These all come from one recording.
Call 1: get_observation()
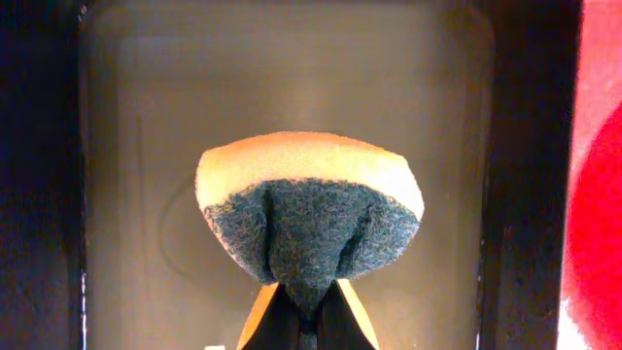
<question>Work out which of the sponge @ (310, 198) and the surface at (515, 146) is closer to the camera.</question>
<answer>sponge @ (310, 198)</answer>
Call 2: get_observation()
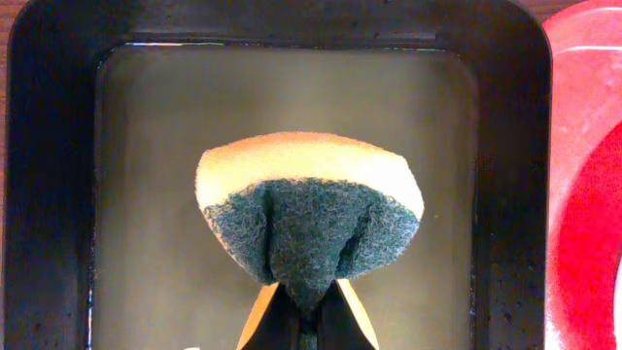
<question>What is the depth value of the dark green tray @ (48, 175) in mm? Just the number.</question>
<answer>123</answer>
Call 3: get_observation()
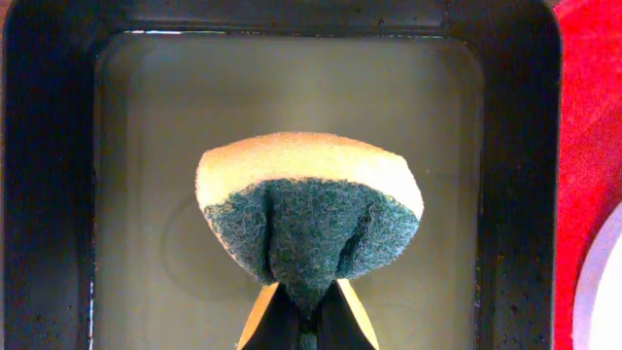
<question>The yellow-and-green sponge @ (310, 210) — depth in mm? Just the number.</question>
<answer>68</answer>
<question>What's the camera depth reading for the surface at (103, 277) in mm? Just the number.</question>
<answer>145</answer>
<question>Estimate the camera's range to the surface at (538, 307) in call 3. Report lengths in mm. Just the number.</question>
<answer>111</answer>
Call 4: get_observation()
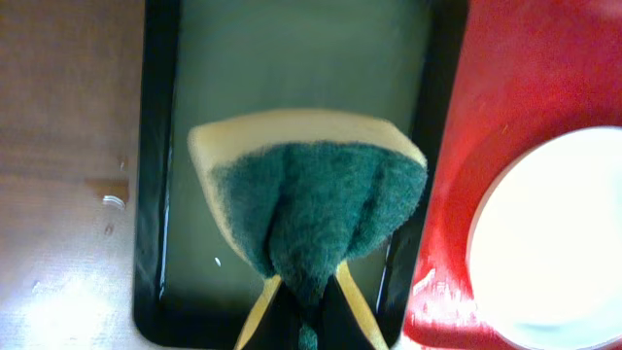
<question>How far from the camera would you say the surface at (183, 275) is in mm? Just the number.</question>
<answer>245</answer>
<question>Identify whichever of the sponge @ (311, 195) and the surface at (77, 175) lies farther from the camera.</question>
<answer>surface at (77, 175)</answer>
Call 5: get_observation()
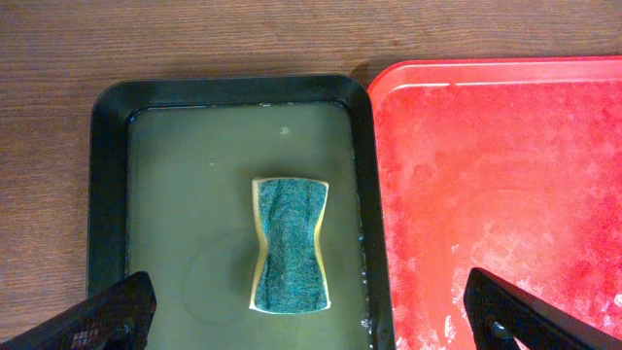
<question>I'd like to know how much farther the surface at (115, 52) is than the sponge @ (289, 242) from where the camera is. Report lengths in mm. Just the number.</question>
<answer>40</answer>
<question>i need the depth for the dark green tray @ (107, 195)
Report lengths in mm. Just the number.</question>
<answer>211</answer>
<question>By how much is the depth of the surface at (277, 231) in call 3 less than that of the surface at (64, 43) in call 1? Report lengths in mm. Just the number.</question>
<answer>55</answer>
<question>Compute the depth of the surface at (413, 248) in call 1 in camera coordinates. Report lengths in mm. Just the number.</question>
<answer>141</answer>
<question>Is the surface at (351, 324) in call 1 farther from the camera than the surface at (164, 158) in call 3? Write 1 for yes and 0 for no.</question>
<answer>0</answer>
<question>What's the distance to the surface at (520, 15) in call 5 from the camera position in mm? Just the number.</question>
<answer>298</answer>
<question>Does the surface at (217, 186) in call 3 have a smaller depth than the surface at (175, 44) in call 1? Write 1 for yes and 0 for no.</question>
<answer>1</answer>
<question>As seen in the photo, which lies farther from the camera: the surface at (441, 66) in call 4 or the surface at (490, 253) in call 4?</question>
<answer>surface at (490, 253) in call 4</answer>
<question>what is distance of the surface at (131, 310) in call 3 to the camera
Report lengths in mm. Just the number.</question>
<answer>146</answer>
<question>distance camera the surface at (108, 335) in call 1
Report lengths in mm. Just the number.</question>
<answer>143</answer>
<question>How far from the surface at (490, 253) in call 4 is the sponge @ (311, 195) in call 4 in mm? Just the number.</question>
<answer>249</answer>
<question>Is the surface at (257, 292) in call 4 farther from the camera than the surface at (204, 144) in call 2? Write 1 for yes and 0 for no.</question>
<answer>1</answer>
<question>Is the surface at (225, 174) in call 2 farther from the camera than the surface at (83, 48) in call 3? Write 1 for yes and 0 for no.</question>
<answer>0</answer>
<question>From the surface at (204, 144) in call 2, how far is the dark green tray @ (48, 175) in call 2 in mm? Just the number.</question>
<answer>61</answer>
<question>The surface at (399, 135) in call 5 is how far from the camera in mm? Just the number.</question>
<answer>264</answer>
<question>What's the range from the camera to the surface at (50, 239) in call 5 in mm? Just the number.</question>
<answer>230</answer>
